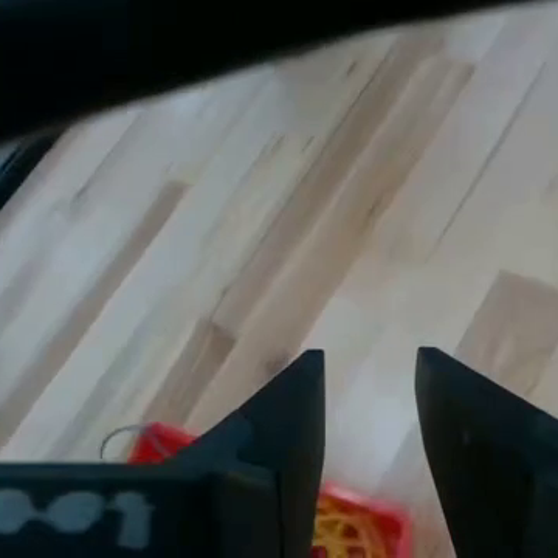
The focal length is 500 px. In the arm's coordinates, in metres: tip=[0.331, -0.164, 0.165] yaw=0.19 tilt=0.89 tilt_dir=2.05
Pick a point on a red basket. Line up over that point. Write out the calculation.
Red basket: pixel (347, 509)
Going straight down, the gripper lands at: (465, 473)
Error right in the picture ≈ -0.058 m
Error up in the picture ≈ -0.015 m
Picture right, in the arm's axes = (cos(yaw), sin(yaw)) = (cos(0.19), sin(0.19)) = (0.982, 0.189)
Picture up, in the arm's axes = (-sin(yaw), cos(yaw)) = (-0.189, 0.982)
Move = error right × picture right + error up × picture up = -0.058 × (0.982, 0.189) + (-0.015) × (-0.189, 0.982) = (-0.054, -0.026) m
Target = tip + move = (0.331, -0.164) + (-0.054, -0.026) = (0.277, -0.190) m
Length of the move = √((-0.054)² + (-0.026)²) = 0.060 m
Lined up before moving (within 0.02 m)? 0.060 ≥ 0.02, so no
